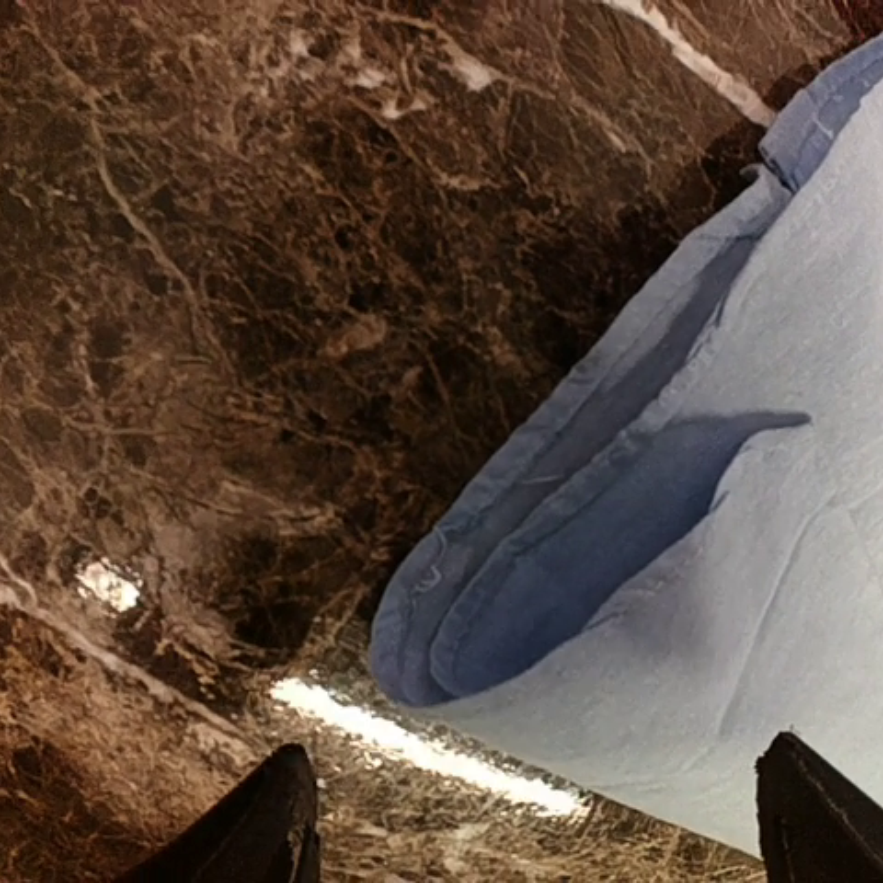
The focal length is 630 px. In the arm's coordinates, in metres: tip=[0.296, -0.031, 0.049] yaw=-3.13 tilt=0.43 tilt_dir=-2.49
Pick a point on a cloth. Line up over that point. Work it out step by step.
Cloth: pixel (817, 504)
Going straight down, the gripper lands at: (507, 724)
Gap right in the picture ≈ 0.072 m
Gap up in the picture ≈ 0.033 m
Picture right, in the arm's axes = (cos(yaw), sin(yaw)) = (cos(-3.13), sin(-3.13)) = (-1.000, -0.012)
Picture up, in the arm's axes = (-sin(yaw), cos(yaw)) = (0.012, -1.000)
Move = gap right × picture right + gap up × picture up = 0.072 × (-1.000, -0.012) + 0.033 × (0.012, -1.000) = (-0.072, -0.034) m
Goal = tip + move = (0.296, -0.031) + (-0.072, -0.034) = (0.224, -0.065) m
Distance to move = √((-0.072)² + (-0.034)²) = 0.080 m
Lined up to begin with (within 0.02 m)? 0.080 ≥ 0.02, so no
